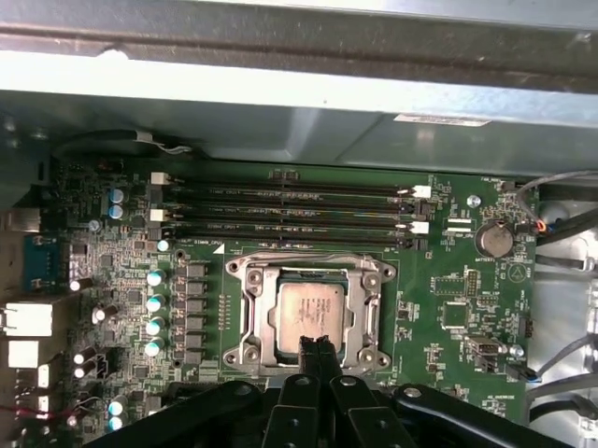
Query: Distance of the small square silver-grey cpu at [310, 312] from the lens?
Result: ~8.7 inches.
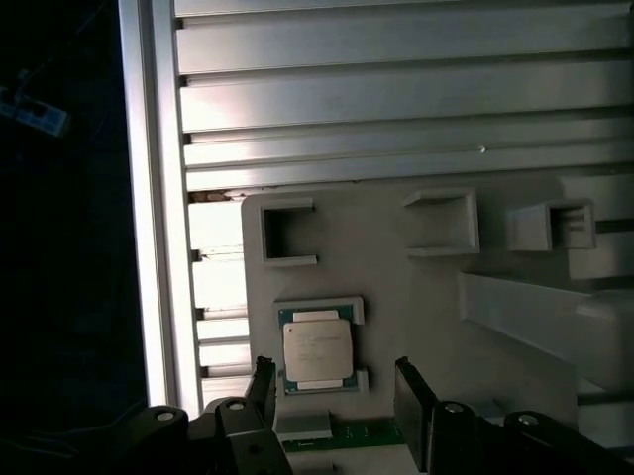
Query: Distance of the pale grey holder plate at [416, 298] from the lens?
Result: ~10.3 inches.
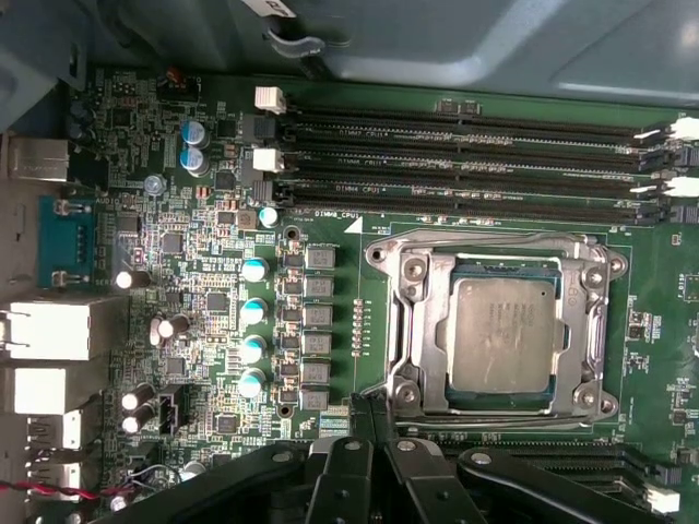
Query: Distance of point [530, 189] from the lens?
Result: ~6.5 inches.
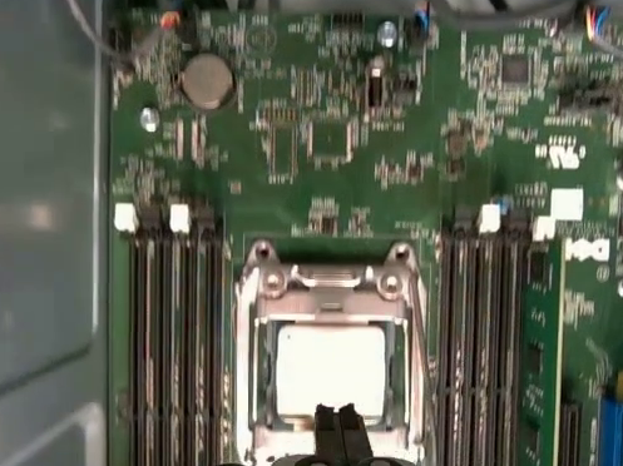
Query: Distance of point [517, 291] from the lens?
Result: ~7.8 inches.
